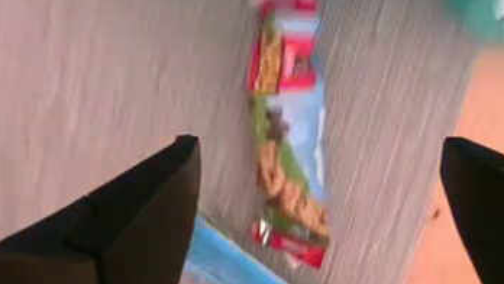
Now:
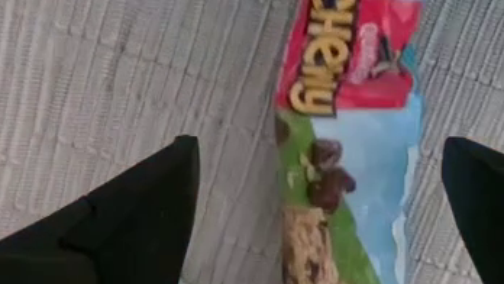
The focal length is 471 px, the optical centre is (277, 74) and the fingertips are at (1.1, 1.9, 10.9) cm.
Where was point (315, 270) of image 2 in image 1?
[272, 176]
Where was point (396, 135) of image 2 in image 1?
[312, 102]
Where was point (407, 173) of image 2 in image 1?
[320, 122]
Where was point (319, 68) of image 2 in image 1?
[267, 69]
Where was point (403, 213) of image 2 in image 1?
[319, 144]
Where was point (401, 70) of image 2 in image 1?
[310, 68]
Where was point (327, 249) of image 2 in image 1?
[278, 162]
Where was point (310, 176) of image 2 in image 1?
[267, 126]
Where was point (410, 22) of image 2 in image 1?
[311, 45]
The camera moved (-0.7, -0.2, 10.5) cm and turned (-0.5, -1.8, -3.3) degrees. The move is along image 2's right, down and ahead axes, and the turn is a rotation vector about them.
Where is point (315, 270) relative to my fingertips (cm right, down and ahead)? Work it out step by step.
Same point in image 1: (272, 176)
Lens distortion: small
With the camera's turn undone = (272, 176) rotated by (0.5, 1.8, 3.3) degrees = (281, 172)
Disparity in y = 172 - 270 = -98 px
Pixels from centre = 172 - 74 = 98 px
Depth = (focal length · move down - pixels from centre · move ahead) / disparity = (471 · (-0.2) - 98 · 10.5) / (-98) = (-94.2 - 1029) / (-98) = -1123.2 / (-98) = 11.5 cm
Right of the camera = (x - centre x) · depth / focal length = (315 - 277) · 11.5 / 471 = 0.9 cm
Down from the camera = (y - centre y) · depth / focal length = (270 - 74) · 11.5 / 471 = 4.8 cm
From the fingertips = (right, down, depth) - fingertips = (0.9, 4.8, 11.5) - (1.1, 1.9, 10.9) = (-0.2, 2.9, 0.6) cm
Between the fingers? no
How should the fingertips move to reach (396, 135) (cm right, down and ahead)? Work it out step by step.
Same point in image 1: (312, 102)
Lens distortion: small
With the camera's turn undone = (312, 102) rotated by (0.5, 1.8, 3.3) degrees = (325, 100)
Disparity in x = 325 - 396 = -71 px
Pixels from centre = 325 - 277 = 48 px
Depth = (focal length · move right - pixels from centre · move ahead) / disparity = (471 · (-0.7) - 48 · 10.5) / (-71) = (-329.7 - 504) / (-71) = -833.7 / (-71) = 11.7 cm
Right of the camera = (x - centre x) · depth / focal length = (396 - 277) · 11.7 / 471 = 3.0 cm
Down from the camera = (y - centre y) · depth / focal length = (135 - 74) · 11.7 / 471 = 1.5 cm
From the fingertips = (right, down, depth) - fingertips = (3.0, 1.5, 11.7) - (1.1, 1.9, 10.9) = (1.9, -0.4, 0.8) cm
Between the fingers? maybe
